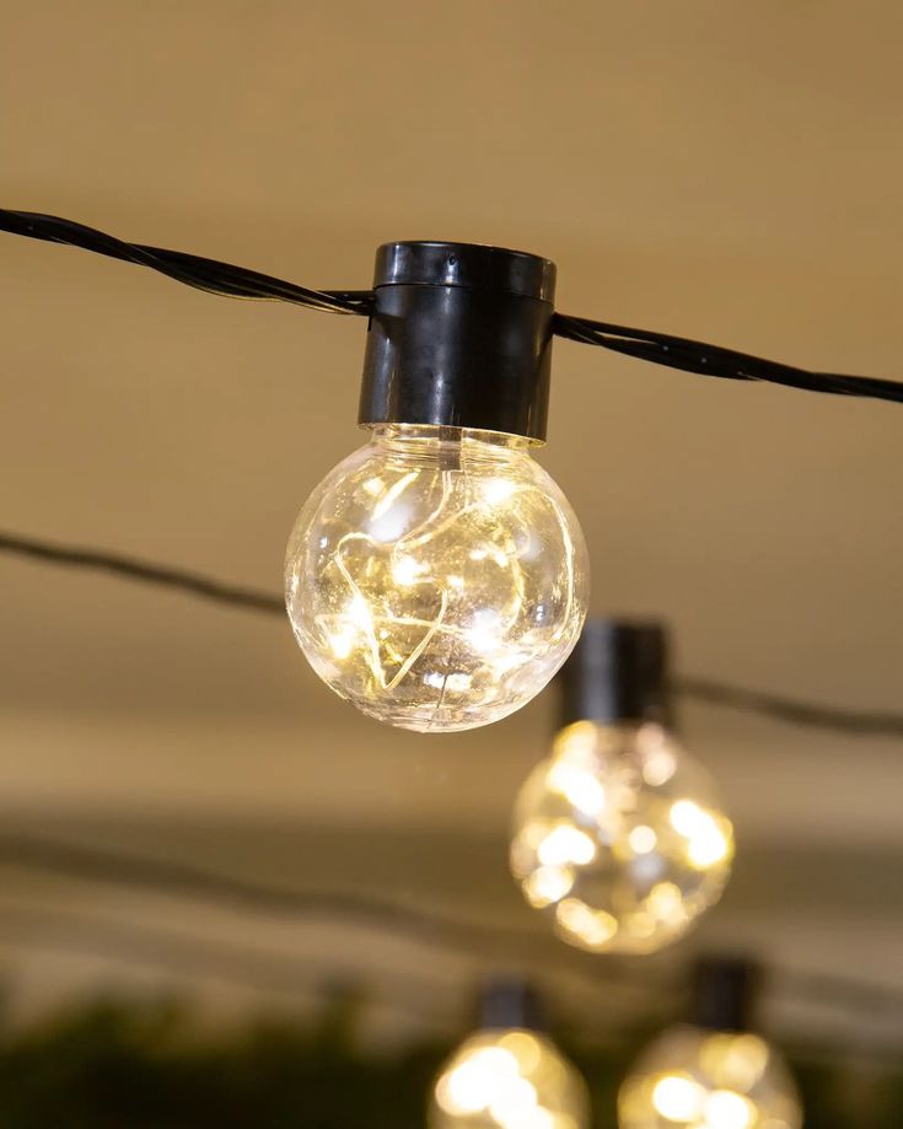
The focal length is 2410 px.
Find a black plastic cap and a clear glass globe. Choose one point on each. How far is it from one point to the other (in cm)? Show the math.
Black plastic cap: pixel (458, 338), depth ~ 39.7 cm
Clear glass globe: pixel (437, 578), depth ~ 39.4 cm
Difference in the image plane ~ 4.0 cm
Depth difference = 39.7 - 39.4 = 0.3 cm
Distance = sqrt(difference in the image plane**2 + depth difference**2) = sqrt(4.0**2 + 0.3**2) = 4.0 cm
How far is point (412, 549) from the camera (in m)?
0.395
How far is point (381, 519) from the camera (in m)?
0.397
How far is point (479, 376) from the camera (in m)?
0.397
